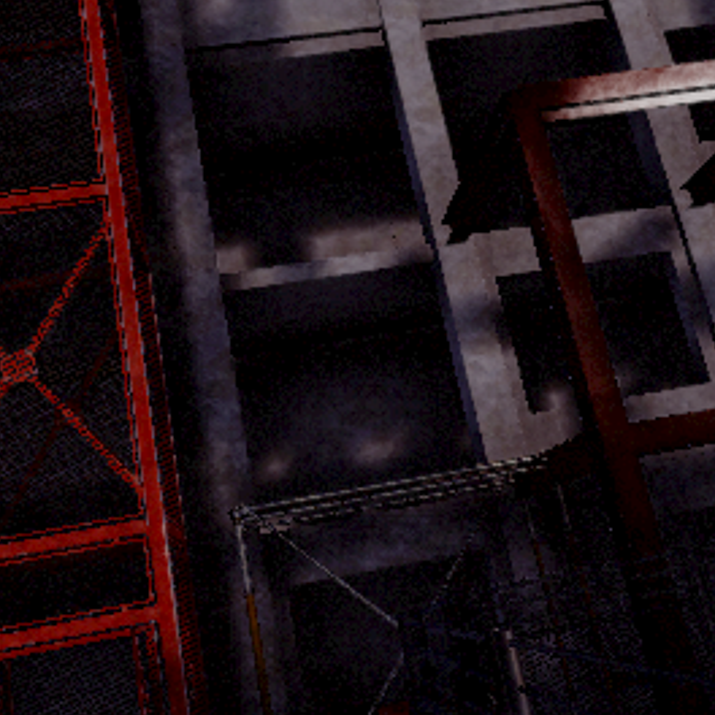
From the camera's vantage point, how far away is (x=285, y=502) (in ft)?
34.8

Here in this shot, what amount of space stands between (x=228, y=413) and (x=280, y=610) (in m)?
2.85

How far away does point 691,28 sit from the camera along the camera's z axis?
15.3 m

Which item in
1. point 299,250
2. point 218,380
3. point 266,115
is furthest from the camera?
point 299,250

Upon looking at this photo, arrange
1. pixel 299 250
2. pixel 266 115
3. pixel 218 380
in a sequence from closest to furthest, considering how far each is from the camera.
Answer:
pixel 218 380
pixel 266 115
pixel 299 250

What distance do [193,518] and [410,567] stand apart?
18.0ft

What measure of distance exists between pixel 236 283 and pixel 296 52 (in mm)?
4270

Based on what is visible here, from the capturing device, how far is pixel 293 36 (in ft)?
47.5

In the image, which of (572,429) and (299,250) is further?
(299,250)

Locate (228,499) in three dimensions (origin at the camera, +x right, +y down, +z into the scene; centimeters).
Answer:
(-183, 200, 1220)

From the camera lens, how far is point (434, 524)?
12560 millimetres

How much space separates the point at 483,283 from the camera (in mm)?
13449

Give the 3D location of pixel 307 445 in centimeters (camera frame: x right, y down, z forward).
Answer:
(-99, 169, 1670)

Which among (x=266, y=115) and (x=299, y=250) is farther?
(x=299, y=250)

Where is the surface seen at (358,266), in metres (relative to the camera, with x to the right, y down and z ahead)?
(0.00, -1.44, 13.64)

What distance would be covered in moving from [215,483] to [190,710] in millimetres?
3497

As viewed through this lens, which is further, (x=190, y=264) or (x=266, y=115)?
(x=266, y=115)

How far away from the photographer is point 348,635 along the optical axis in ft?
52.1

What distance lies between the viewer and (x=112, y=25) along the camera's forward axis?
13184mm

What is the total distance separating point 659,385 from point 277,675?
10058 millimetres

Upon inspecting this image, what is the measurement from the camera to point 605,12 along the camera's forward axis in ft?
50.2

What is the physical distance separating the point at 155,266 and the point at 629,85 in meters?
7.18

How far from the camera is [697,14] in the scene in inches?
605
